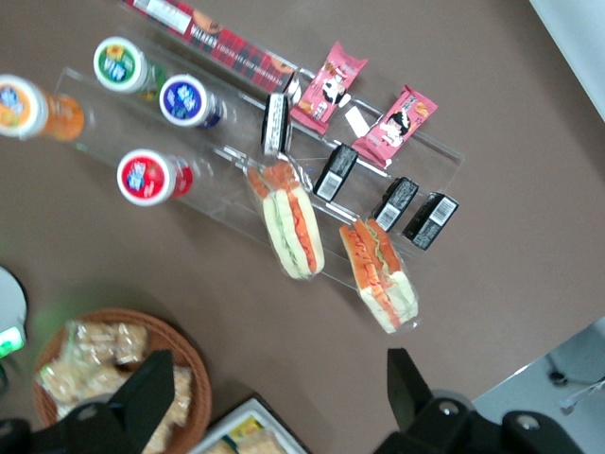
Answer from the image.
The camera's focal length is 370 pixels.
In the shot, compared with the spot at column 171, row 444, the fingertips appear higher.
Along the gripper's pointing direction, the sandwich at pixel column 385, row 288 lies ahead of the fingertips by 20 cm.
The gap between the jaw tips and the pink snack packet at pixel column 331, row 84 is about 43 cm.
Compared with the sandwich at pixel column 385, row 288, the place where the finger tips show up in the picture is lower.
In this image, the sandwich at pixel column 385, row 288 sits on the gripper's right.
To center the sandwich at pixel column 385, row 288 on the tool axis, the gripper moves 9 cm right and 3 cm down.
